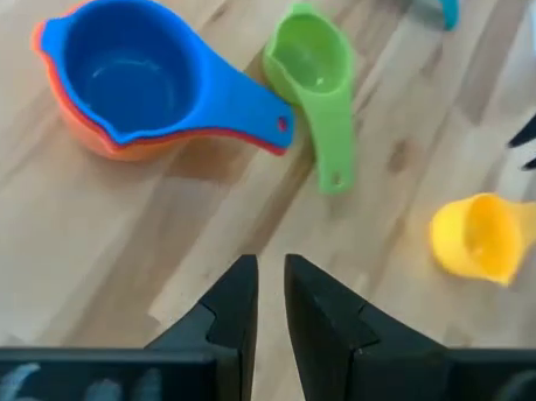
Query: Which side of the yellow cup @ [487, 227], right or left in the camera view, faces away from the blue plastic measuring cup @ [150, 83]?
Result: right
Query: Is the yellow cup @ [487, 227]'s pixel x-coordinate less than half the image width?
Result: no
